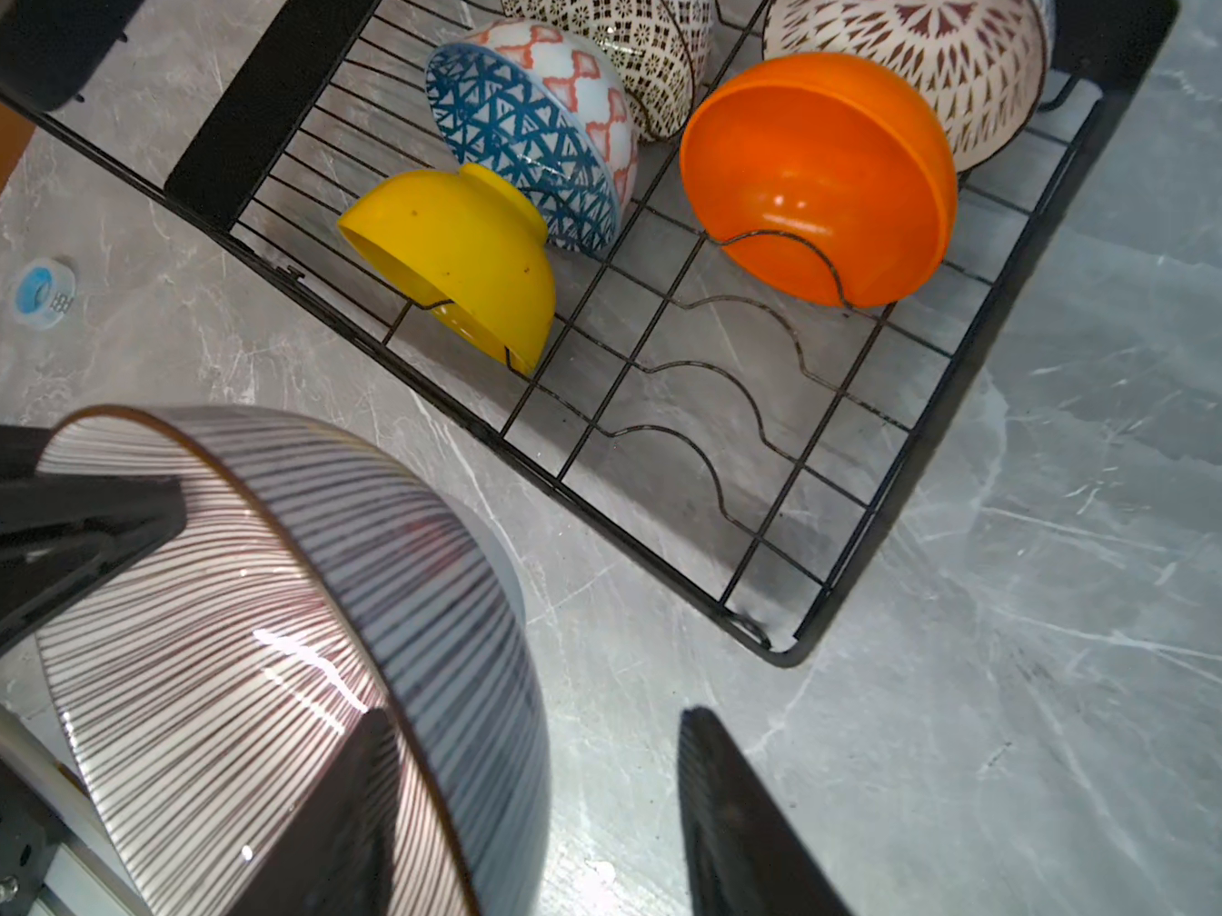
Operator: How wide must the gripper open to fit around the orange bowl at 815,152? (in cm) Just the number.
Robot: 11.1
